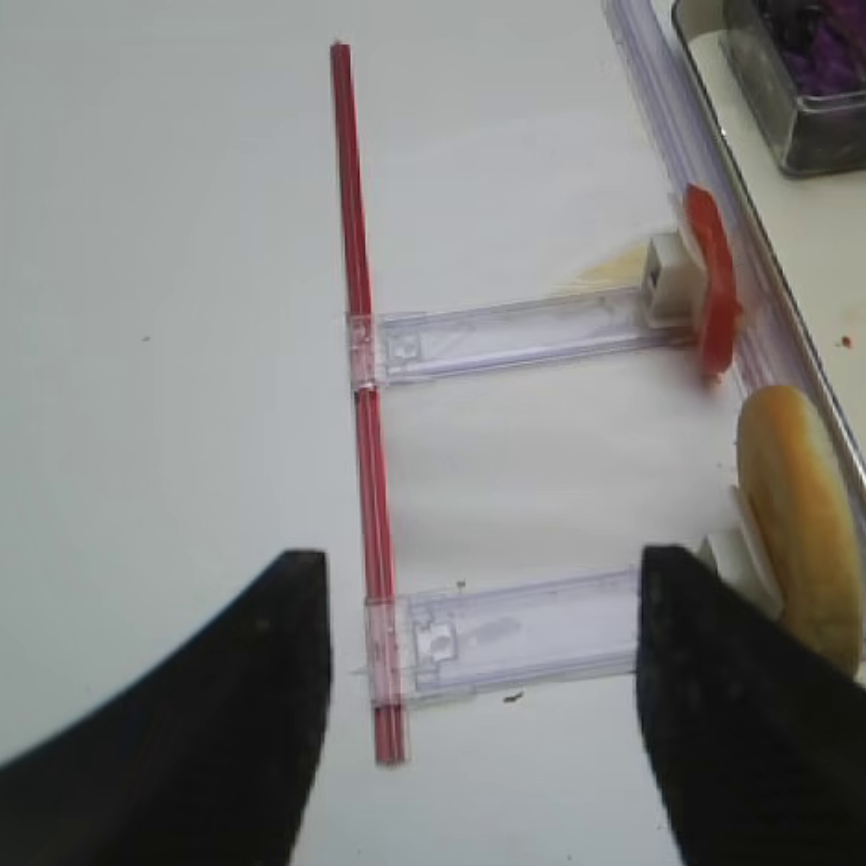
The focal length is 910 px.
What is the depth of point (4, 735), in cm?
32.8
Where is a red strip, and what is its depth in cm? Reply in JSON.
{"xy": [371, 458], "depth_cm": 38.0}
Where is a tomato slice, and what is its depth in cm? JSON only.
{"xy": [722, 306], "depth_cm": 34.9}
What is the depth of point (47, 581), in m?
0.359
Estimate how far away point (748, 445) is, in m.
0.305
